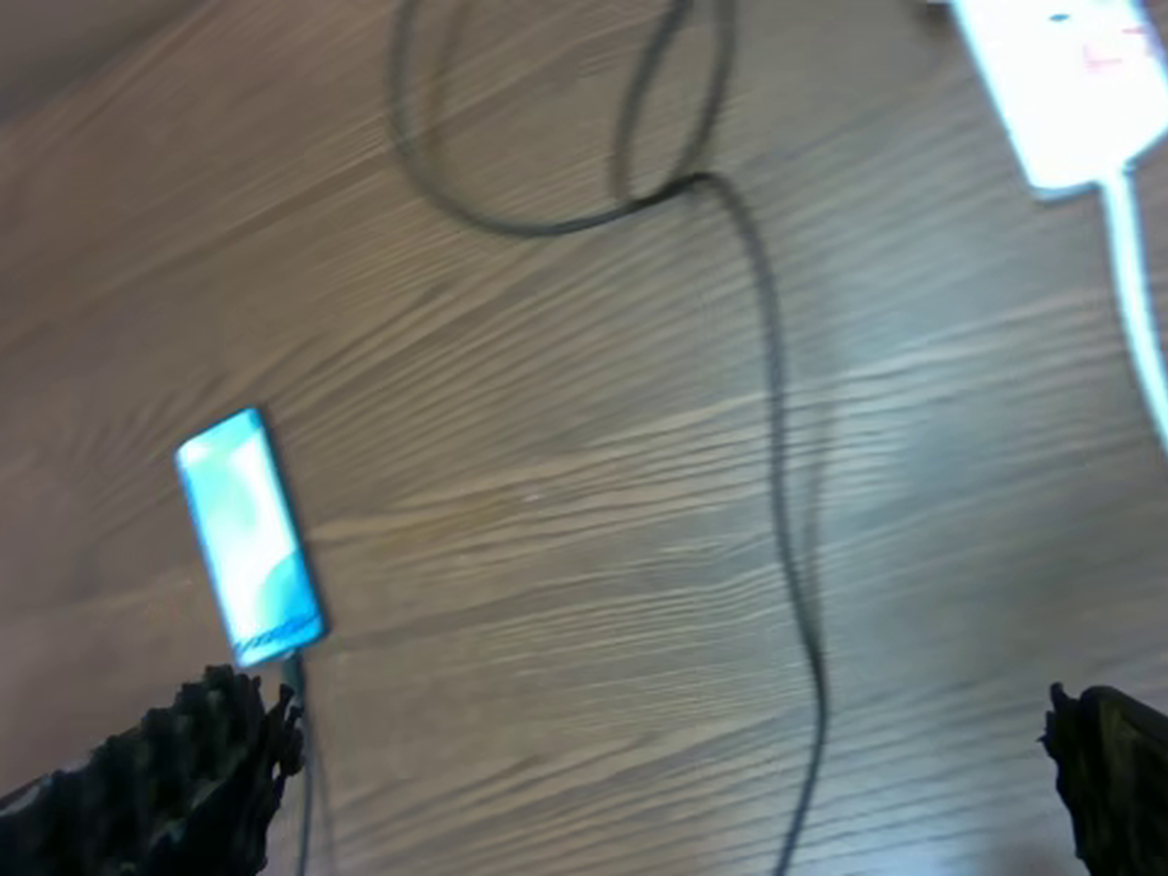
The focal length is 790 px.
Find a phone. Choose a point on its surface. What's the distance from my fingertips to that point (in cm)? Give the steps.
Where the fingertips would meet: pixel (685, 723), depth ≈ 9.5 cm
Phone: pixel (225, 463), depth ≈ 51.6 cm
Ahead = object depth - fingertip depth = 51.6 - 9.5 = 42.1 cm
Right of the fingertips ≈ -30.3 cm
Down from the fingertips ≈ -1.5 cm
Distance = sqrt(ahead^2 + right^2 + down^2) = sqrt(42.1^2 + (-30.3)^2 + (-1.5)^2) = 51.9 cm
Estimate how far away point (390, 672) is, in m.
0.483
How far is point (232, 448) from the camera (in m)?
0.513
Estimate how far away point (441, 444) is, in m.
0.472
